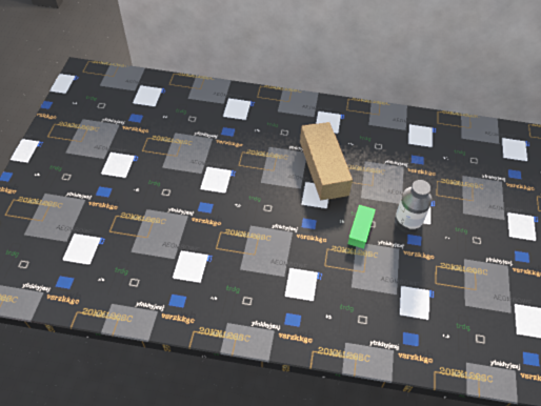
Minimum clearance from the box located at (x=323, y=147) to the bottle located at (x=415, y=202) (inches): 3.6in
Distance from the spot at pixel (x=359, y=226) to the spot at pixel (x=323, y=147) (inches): 6.6in
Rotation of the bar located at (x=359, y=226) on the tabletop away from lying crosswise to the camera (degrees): 71°
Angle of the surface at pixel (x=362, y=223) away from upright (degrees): 90°
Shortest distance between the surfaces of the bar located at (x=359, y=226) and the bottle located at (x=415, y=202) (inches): 1.5in
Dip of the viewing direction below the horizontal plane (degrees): 54°
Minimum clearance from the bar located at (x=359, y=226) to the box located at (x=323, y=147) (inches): 1.5in
